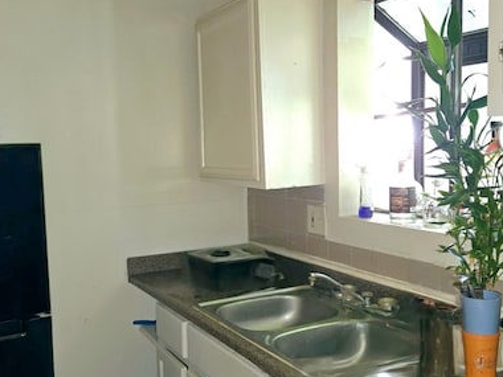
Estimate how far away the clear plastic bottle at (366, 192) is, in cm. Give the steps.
Endpoints: (365, 165), (365, 219)
True size ~ 21.5 cm
Size in pixels = 219 - 165 = 54 px
Focal length ~ 530 px
Depth = focal length * true size / size in pixels = 530 * 21.5 / 54 = 211.0 cm
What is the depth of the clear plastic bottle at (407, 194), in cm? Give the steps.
Endpoints: (405, 160), (404, 221)
True size ~ 22.5 cm
Size in pixels = sqrt((405 - 404)**2 + (221 - 160)**2) = 61 px
Depth = focal length * true size / size in pixels = 530 * 22.5 / 61 = 195.5 cm
